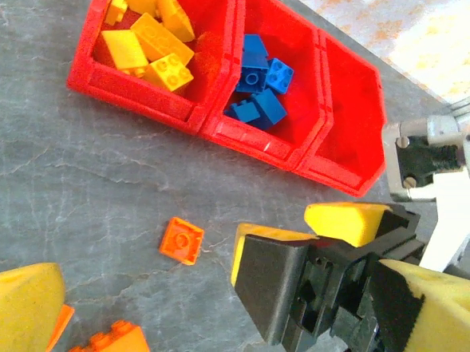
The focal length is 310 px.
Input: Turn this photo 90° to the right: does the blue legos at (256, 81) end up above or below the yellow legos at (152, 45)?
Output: Below.
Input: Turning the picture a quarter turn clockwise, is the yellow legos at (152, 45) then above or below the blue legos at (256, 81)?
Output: Above.
